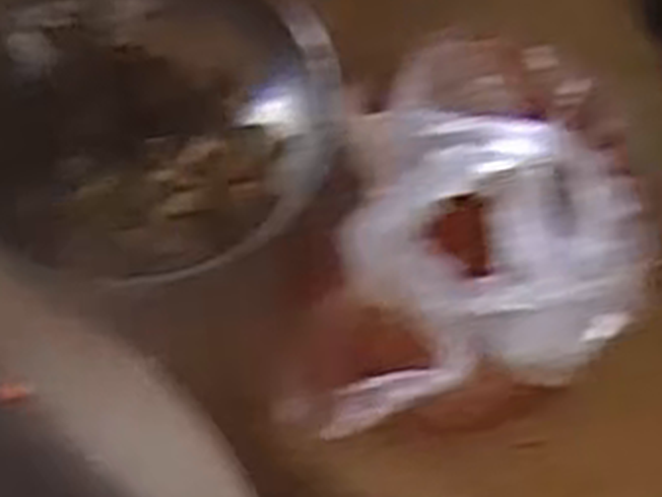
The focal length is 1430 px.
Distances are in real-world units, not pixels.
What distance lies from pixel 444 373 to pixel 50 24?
0.241 metres

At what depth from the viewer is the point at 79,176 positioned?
621 millimetres

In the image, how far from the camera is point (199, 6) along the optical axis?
25.19 inches

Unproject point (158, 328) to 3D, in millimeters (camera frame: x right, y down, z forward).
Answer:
(-73, 33, 604)

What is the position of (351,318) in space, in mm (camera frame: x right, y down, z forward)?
(8, 29, 601)

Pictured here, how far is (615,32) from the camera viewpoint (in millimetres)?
695

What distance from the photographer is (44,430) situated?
54.9cm

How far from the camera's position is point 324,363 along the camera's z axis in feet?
1.980

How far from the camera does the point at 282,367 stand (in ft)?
1.986

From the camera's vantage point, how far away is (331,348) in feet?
1.978

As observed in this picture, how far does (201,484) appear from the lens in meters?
0.543

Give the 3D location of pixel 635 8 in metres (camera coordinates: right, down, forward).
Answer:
(0.146, -0.116, 0.699)

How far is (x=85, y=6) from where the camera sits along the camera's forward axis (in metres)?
0.639
